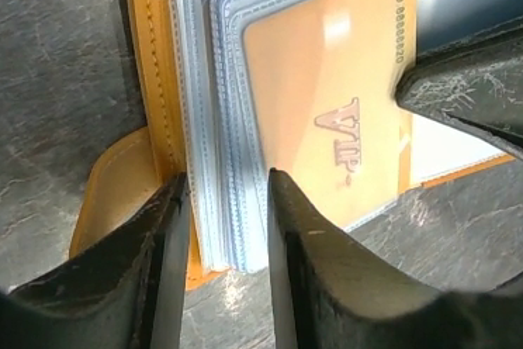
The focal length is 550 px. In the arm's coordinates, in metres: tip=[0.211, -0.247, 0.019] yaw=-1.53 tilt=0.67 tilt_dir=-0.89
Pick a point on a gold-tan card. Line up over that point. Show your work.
Gold-tan card: at (329, 58)
Spot straight below the gripper: (224, 186)
Offset right in the image ≈ 0.031 m
Offset up in the image ≈ 0.032 m
Image right, in the arm's axes = (cos(yaw), sin(yaw)) = (cos(-1.53), sin(-1.53)) = (0.041, -0.999)
Image up, in the arm's axes = (-sin(yaw), cos(yaw)) = (0.999, 0.041)
Move = offset right * image right + offset up * image up = 0.031 * (0.041, -0.999) + 0.032 * (0.999, 0.041) = (0.033, -0.030) m
Target = tip + move = (0.211, -0.247) + (0.033, -0.030) = (0.244, -0.277) m
Distance to move = sqrt(0.033^2 + (-0.030)^2) = 0.045 m
Lined up to begin with (within 0.02 m)? 0.045 >= 0.02, so no
